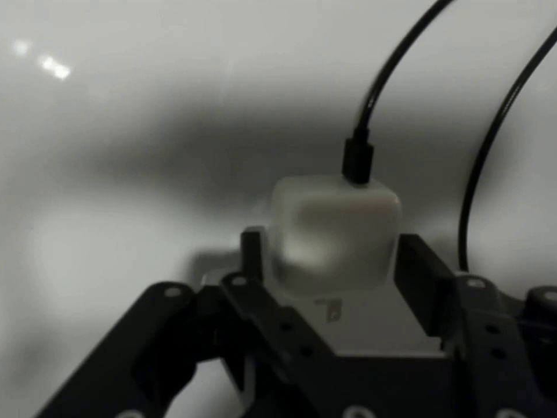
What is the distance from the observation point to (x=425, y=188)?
0.211 m

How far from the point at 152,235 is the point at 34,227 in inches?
1.62

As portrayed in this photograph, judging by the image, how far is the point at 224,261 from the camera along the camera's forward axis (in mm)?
182

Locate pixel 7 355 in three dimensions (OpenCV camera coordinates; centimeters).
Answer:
(-10.5, 5.7, 16.0)

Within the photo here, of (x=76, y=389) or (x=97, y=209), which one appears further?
(x=97, y=209)

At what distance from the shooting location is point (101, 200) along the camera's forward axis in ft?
0.497

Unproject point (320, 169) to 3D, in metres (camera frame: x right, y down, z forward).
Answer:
(0.018, -0.017, 0.183)

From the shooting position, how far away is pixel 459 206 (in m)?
0.226

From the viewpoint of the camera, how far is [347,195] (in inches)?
6.06

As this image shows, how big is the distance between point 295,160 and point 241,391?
0.314 ft

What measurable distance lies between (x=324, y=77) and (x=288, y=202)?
0.054 meters

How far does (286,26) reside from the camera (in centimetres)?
15.4

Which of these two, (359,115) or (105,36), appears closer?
(105,36)

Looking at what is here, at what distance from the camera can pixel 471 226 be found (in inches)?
9.24

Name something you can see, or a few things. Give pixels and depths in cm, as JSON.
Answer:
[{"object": "white adapter block", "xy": [335, 232], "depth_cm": 15.4}]

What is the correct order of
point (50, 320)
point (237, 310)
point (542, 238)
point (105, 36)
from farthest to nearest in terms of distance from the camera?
point (542, 238), point (50, 320), point (105, 36), point (237, 310)

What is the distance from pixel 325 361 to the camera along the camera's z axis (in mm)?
84

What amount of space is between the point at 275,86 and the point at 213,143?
31 mm
